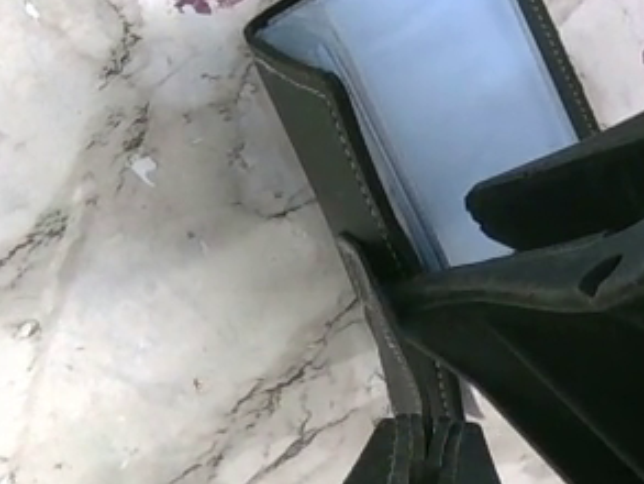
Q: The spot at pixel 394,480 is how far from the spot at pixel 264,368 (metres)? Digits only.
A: 0.159
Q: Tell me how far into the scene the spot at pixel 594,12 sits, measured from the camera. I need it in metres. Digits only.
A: 0.279
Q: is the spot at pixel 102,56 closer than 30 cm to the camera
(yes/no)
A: Yes.
